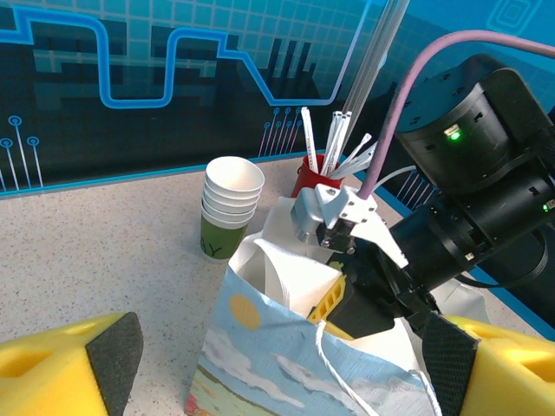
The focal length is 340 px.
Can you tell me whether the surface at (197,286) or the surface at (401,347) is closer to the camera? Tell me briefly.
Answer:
The surface at (401,347) is nearer the lens.
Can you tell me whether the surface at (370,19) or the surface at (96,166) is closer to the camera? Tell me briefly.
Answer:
The surface at (96,166) is nearer the lens.
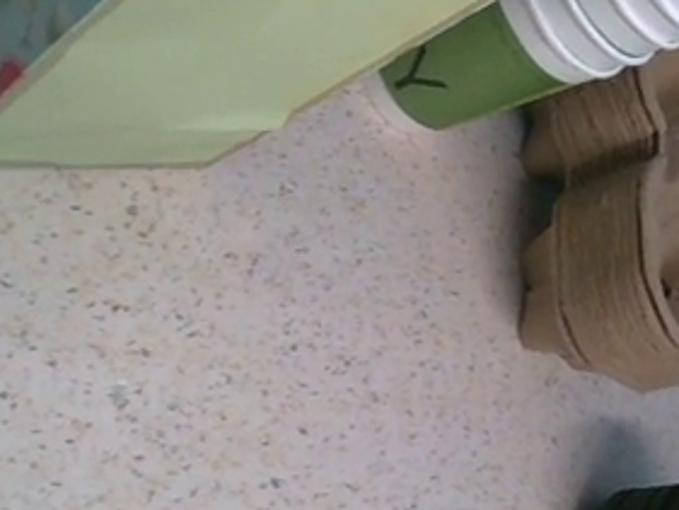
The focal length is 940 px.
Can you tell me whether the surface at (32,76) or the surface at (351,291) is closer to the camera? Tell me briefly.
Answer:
The surface at (32,76) is nearer the lens.
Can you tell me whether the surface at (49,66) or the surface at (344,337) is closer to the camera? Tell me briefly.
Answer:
The surface at (49,66) is nearer the lens.
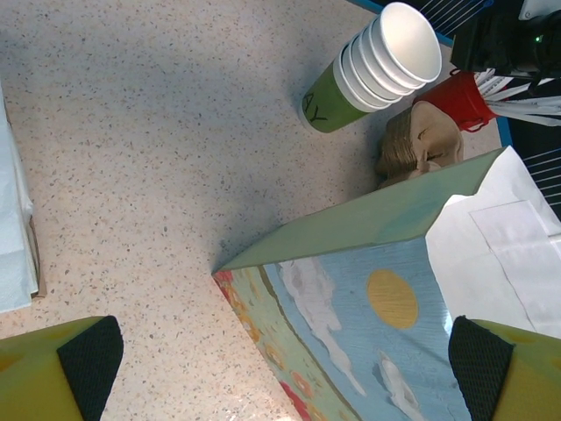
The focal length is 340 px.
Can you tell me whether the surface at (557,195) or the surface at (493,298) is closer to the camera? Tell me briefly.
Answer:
The surface at (493,298) is nearer the lens.
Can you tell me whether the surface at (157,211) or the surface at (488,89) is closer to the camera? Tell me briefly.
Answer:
The surface at (157,211) is nearer the lens.
